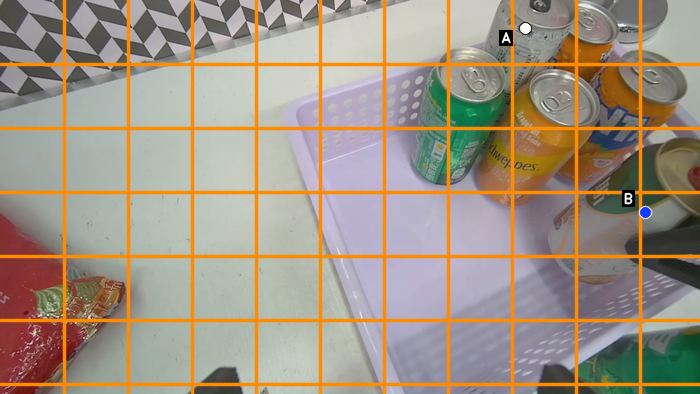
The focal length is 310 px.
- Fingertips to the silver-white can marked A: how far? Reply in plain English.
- The distance separating the silver-white can marked A from the fingertips is 24.5 cm.
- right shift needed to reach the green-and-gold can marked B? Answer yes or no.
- yes
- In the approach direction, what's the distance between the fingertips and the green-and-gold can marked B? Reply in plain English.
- Along the gripper's pointing direction, the green-and-gold can marked B lies ahead of the fingertips by 10.4 cm.
